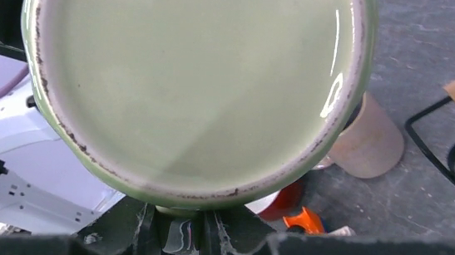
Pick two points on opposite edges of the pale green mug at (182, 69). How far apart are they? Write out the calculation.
Actual span ≈ 7.3 cm
Opposite edges: (31, 69), (369, 69)
Span in pixels = 369 − 31 = 338 px
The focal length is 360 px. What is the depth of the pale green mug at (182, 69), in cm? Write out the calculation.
Depth = focal length × actual span ÷ span in pixels = 360 × 7.3 ÷ 338 = 7.8 cm
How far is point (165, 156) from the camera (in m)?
0.081
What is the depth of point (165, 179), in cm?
8.1
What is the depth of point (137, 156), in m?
0.081
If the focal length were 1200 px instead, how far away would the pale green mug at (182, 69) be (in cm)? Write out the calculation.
Depth = focal length × actual span ÷ span in pixels = 1200 × 7.3 ÷ 338 = 25.9 cm
